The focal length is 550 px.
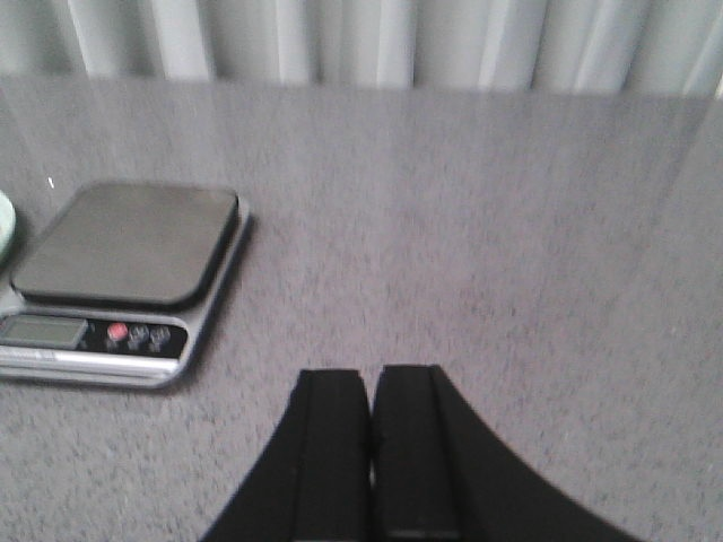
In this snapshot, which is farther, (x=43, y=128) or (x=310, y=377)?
(x=43, y=128)

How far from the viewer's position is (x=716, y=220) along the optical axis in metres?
0.518

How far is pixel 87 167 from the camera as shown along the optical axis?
1.866ft

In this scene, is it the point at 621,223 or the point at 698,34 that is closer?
the point at 621,223

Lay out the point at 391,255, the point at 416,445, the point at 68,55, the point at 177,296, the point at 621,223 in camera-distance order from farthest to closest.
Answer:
the point at 68,55 > the point at 621,223 > the point at 391,255 > the point at 177,296 > the point at 416,445

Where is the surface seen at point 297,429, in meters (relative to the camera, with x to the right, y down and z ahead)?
(-0.010, 0.029, 0.093)

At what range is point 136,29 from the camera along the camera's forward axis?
0.744 m

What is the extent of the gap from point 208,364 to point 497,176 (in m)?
0.345

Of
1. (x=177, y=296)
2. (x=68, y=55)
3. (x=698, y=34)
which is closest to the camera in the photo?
(x=177, y=296)

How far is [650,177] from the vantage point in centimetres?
57.2

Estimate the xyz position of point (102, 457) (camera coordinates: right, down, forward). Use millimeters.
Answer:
(-151, 118, 330)

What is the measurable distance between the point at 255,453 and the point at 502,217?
0.309 meters

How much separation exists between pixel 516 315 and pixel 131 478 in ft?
0.925

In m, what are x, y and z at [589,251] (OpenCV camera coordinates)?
(0.199, -0.006, 0.482)

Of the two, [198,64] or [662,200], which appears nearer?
[662,200]

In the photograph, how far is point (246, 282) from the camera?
1.457 feet

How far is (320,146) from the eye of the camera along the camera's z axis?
612mm

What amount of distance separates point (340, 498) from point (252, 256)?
40.3 centimetres

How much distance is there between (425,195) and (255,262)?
18.2cm

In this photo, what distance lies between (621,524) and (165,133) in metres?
0.559

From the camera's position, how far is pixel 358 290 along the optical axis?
44.0 centimetres

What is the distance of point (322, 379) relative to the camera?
109mm

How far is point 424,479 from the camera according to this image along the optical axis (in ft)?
0.268
